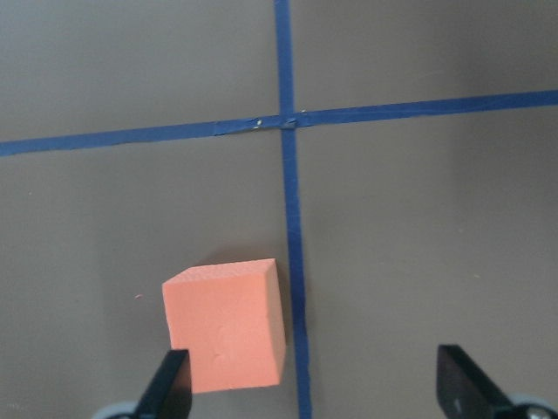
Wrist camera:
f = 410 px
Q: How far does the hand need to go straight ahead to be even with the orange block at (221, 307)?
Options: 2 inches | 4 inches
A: 2 inches
